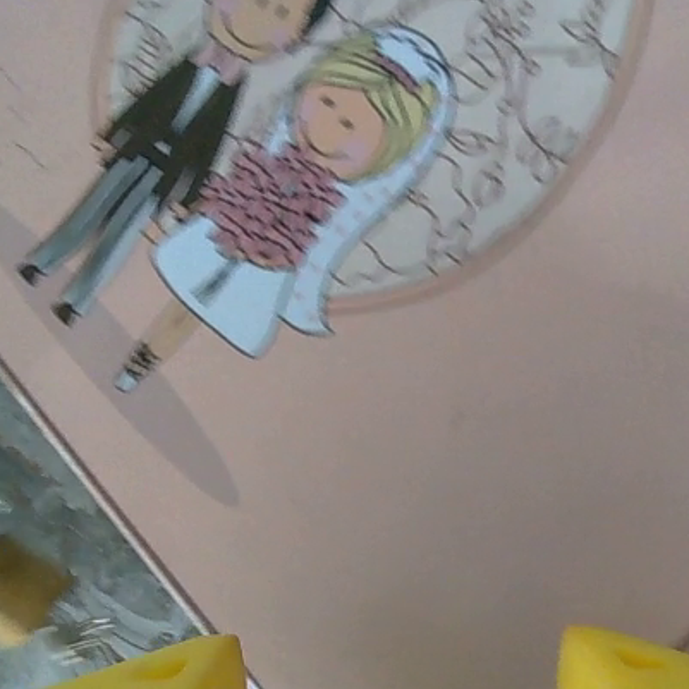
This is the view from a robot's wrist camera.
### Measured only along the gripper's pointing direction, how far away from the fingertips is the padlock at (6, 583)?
2.8in

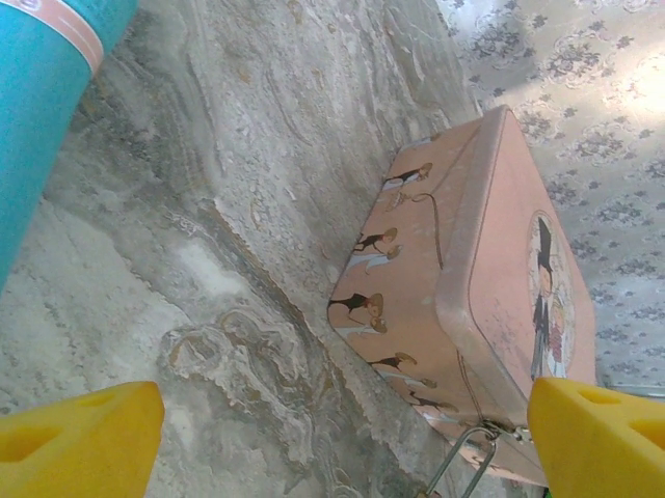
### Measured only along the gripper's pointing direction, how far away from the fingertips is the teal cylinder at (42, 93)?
2.1in

